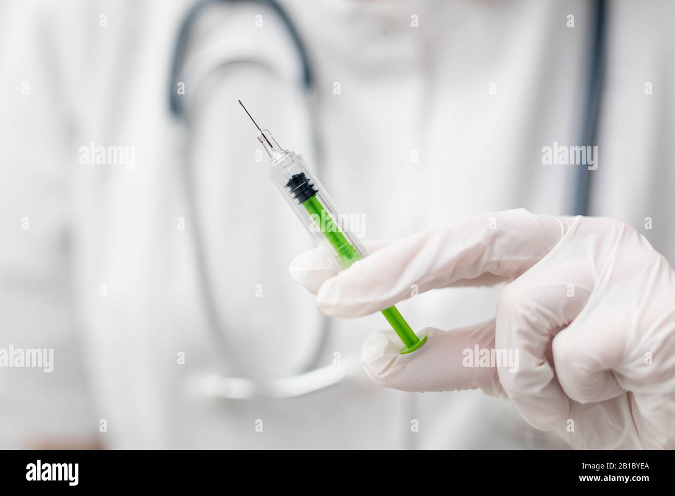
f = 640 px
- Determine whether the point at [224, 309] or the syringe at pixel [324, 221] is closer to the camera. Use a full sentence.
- In the depth comparison of the point at [224, 309] and the syringe at pixel [324, 221], the closer one is the syringe at pixel [324, 221].
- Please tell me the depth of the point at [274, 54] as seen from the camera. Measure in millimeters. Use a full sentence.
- From the lens, the point at [274, 54] is about 307 millimetres away.
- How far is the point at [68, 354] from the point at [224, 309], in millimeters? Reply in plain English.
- Straight-line distance, the point at [68, 354] to the point at [224, 309]: 86 millimetres.
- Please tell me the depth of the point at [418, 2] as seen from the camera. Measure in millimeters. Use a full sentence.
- The depth of the point at [418, 2] is 292 millimetres.
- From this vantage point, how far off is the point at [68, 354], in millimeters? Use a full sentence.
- The point at [68, 354] has a depth from the camera of 326 millimetres.
